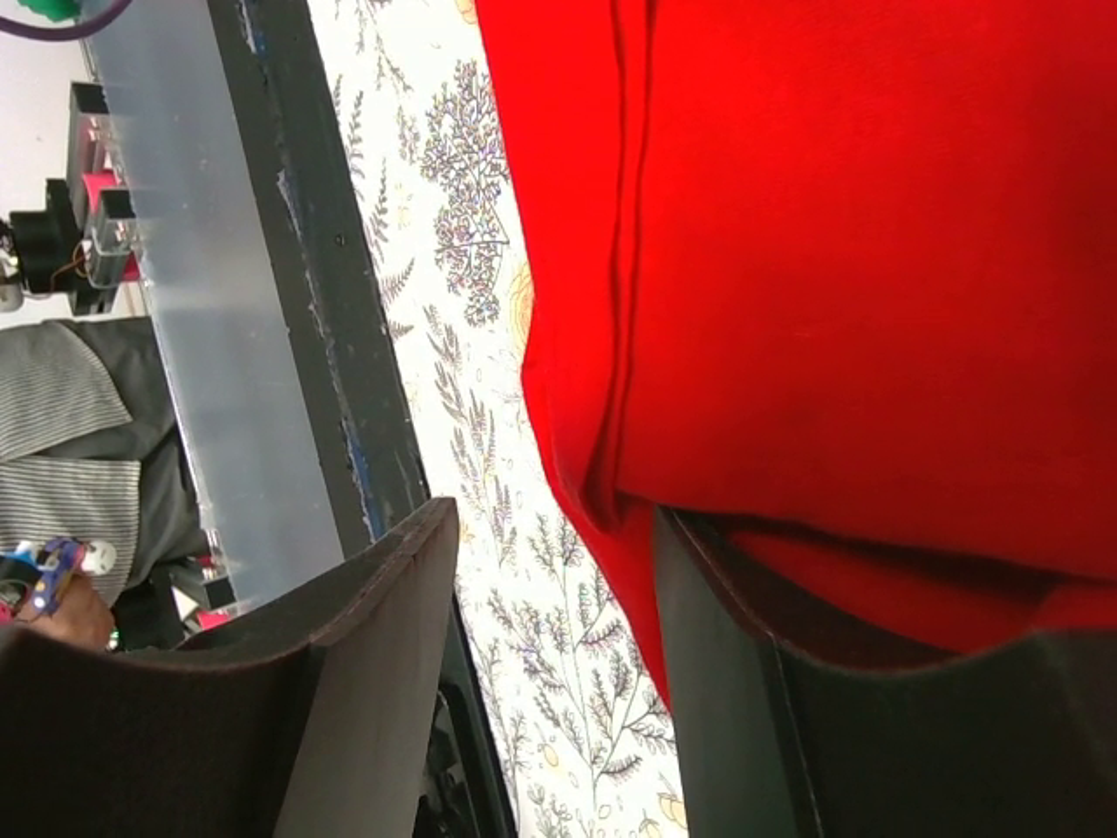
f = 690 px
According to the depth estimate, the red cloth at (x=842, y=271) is 0.095 metres from the camera.
